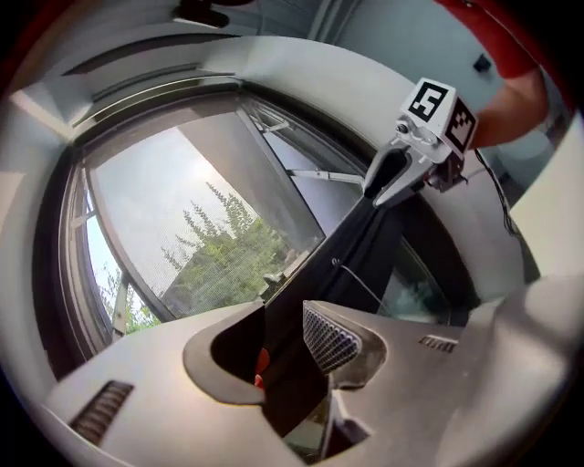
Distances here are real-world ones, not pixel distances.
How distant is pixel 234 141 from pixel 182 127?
0.227m

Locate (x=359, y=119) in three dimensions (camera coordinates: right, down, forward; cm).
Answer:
(20.3, -34.3, 31.6)

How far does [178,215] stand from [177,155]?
23.0cm

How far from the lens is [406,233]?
1.306 ft

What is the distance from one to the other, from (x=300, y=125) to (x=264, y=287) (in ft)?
1.892

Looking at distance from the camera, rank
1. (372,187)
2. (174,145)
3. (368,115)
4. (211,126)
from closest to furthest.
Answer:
(372,187), (368,115), (174,145), (211,126)

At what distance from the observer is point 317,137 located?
0.378 meters

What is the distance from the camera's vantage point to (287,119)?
40.6 centimetres

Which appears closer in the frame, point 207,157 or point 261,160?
point 207,157

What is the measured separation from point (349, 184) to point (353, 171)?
66mm

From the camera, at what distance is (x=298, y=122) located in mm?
382

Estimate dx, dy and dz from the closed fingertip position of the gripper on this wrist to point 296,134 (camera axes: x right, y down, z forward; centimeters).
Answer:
(1.2, -42.9, 34.0)

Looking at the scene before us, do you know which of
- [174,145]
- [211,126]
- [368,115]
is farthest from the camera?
[211,126]

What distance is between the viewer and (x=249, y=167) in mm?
526

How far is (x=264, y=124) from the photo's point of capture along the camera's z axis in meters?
0.502

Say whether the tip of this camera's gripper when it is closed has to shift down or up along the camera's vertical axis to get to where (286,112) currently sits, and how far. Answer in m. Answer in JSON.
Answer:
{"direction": "up", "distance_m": 0.477}

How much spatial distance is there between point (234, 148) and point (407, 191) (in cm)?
60.8

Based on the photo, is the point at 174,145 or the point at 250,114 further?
the point at 250,114

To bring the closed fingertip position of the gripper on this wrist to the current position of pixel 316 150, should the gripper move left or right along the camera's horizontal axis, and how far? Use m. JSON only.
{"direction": "right", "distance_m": 0.083}

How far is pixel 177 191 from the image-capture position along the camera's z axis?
0.369 meters

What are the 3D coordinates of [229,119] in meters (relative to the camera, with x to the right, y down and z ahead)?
(-0.283, -0.532, 0.497)

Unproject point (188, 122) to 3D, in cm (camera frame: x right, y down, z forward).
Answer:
(-41.6, -45.7, 38.9)

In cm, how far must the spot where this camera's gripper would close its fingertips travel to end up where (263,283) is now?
40.3

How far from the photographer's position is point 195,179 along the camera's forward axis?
1.337 feet

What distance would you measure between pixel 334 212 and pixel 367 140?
32.6 cm

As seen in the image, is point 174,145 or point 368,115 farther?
point 174,145

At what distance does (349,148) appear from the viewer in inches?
14.03
